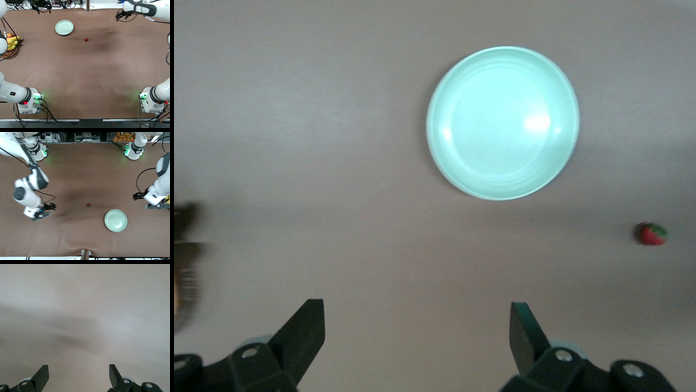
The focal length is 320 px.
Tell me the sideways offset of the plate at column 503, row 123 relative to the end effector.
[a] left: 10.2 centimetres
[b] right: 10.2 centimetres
[b]
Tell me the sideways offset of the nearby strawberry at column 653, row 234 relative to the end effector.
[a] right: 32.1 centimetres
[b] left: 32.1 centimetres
[a]
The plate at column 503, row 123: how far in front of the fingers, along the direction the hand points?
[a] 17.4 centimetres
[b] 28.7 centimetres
[b]
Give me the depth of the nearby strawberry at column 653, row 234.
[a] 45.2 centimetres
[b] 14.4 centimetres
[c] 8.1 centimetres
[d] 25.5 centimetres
[a]
